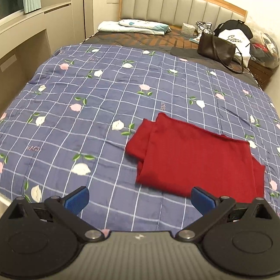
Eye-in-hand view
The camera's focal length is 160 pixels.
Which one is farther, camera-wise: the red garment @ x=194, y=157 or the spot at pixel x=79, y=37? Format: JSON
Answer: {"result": "spot at pixel x=79, y=37"}
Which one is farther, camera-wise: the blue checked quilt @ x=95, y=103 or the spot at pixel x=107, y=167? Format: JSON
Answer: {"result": "blue checked quilt @ x=95, y=103"}
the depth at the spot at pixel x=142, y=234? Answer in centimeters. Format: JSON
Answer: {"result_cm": 5.9}
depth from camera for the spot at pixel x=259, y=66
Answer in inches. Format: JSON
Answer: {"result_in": 57.3}
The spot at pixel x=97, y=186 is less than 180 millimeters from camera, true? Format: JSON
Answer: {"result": false}
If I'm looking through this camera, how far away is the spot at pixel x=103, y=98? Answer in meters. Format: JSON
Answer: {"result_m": 0.645}
